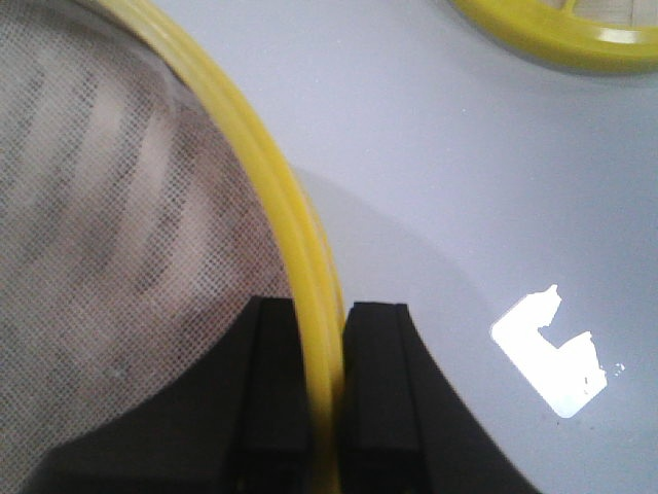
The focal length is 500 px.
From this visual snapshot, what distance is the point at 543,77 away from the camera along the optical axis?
247 mm

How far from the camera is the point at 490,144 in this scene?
0.798 feet

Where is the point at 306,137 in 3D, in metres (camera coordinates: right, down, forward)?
(-0.011, -0.042, 0.245)

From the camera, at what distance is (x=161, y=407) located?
0.073 m

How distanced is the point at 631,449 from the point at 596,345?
1.82 inches

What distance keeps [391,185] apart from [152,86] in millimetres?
127

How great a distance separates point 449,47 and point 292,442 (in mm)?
223

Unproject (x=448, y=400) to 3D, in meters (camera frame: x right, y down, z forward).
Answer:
(0.019, 0.028, 0.081)

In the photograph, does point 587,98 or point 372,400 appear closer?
point 372,400

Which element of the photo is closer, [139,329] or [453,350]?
[139,329]

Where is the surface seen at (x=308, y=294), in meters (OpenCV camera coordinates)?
(-0.004, 0.013, 0.092)

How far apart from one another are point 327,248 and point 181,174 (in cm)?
10.1

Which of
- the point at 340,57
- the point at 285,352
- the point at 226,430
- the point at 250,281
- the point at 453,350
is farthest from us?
the point at 340,57

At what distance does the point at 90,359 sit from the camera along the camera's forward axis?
0.484ft

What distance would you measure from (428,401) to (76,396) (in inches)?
4.45

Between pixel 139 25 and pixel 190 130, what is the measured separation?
0.045m

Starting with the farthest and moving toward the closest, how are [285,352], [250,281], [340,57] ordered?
[340,57] > [250,281] > [285,352]

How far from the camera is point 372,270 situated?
0.773 ft

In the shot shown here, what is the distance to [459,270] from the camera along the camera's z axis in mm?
235

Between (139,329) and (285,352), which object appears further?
(139,329)

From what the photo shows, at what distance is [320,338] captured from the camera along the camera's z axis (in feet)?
0.297

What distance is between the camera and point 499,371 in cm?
22.8

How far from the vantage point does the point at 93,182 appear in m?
0.147
